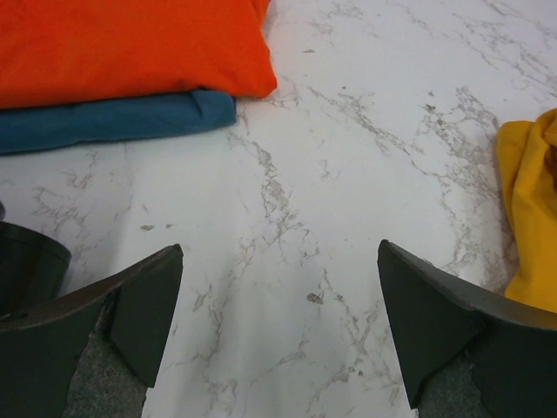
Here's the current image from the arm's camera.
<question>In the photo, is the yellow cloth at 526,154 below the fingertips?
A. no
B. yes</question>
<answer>A. no</answer>
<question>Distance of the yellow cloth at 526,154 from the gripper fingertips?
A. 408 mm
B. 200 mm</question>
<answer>B. 200 mm</answer>
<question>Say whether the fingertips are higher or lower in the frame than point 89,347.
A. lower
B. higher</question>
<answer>B. higher</answer>
